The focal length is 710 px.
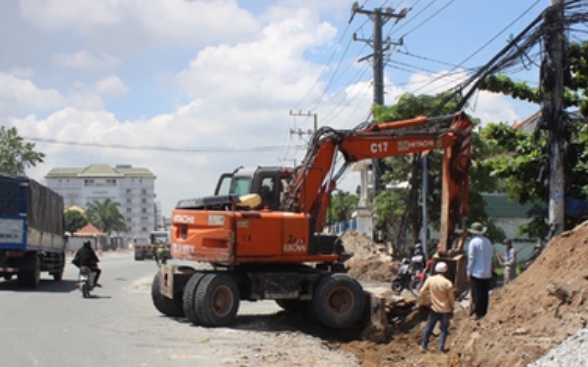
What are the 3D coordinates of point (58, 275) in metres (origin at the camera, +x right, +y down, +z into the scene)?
(-8.77, 3.44, 26.08)

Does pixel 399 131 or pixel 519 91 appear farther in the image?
pixel 519 91

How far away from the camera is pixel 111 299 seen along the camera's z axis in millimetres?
18893

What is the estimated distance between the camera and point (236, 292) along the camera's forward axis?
13.2 meters

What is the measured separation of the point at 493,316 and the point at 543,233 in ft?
24.0

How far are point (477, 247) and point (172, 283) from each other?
5797 mm

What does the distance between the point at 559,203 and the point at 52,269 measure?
17.2 metres

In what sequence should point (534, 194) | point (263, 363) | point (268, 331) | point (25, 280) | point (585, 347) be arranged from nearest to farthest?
point (585, 347), point (263, 363), point (268, 331), point (534, 194), point (25, 280)

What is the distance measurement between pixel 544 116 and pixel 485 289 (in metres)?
5.99

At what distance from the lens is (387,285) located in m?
25.0

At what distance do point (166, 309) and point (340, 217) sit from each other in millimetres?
51589

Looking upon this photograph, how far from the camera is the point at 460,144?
13888 millimetres

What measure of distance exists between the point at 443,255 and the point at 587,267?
2924 mm

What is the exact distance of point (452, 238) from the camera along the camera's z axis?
14.0 metres

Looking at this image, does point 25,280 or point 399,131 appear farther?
point 25,280

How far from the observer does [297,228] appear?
43.9 ft

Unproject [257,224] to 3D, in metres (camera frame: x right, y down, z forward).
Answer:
(-0.68, 0.75, 13.02)

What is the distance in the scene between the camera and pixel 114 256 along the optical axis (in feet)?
241

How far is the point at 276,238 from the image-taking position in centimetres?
1318

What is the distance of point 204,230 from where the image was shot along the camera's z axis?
13.0 m

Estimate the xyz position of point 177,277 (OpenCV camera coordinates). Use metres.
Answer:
(-2.28, 1.83, 13.73)

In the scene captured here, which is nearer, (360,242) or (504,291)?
(504,291)

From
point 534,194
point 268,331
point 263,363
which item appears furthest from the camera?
point 534,194
